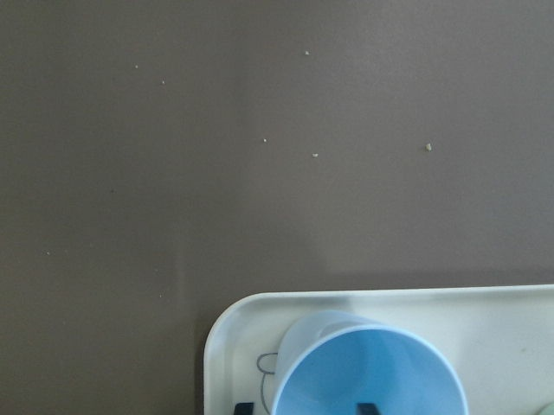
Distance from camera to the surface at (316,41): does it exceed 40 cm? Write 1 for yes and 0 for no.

0

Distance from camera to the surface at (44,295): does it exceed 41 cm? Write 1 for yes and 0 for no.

0

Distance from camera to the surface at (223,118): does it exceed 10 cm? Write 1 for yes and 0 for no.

1

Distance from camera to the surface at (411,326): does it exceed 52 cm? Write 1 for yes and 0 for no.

0

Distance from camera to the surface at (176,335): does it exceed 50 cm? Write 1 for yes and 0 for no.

0

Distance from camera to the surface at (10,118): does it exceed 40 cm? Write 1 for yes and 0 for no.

0

